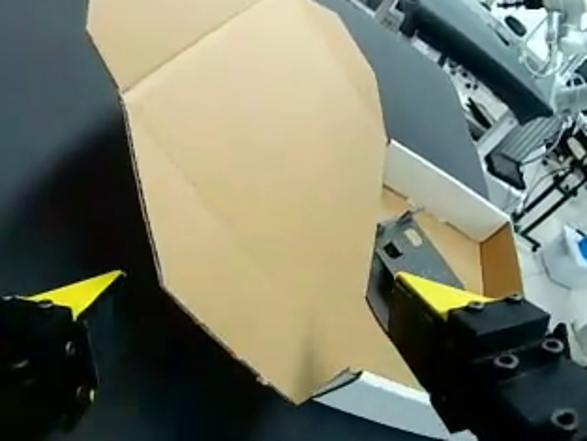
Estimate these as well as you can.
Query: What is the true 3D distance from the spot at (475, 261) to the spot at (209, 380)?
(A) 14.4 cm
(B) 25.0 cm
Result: B
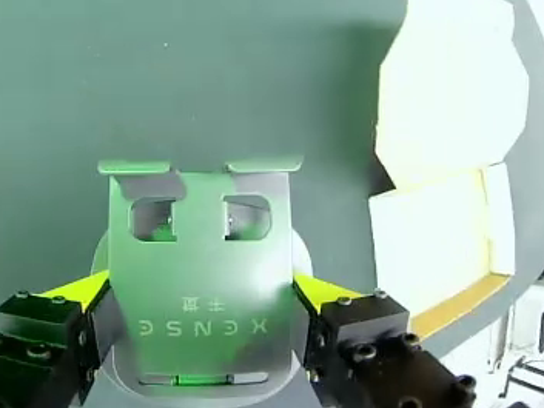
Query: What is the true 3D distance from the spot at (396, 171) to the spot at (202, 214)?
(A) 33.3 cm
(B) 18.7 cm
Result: B
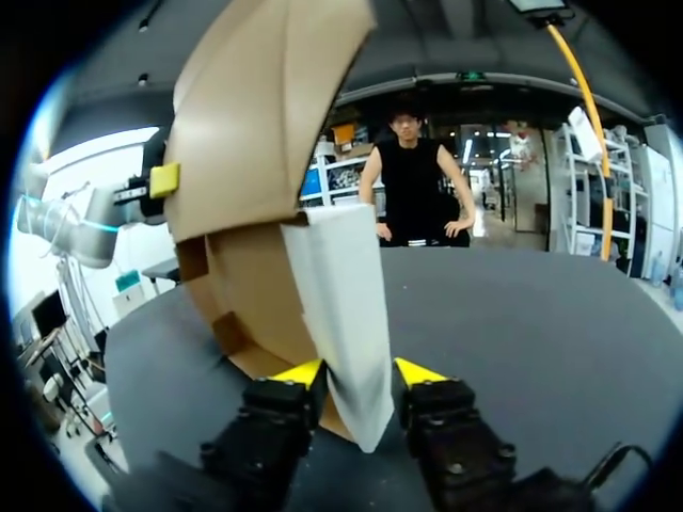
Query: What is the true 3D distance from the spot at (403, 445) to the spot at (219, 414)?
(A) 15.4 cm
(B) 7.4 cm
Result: A
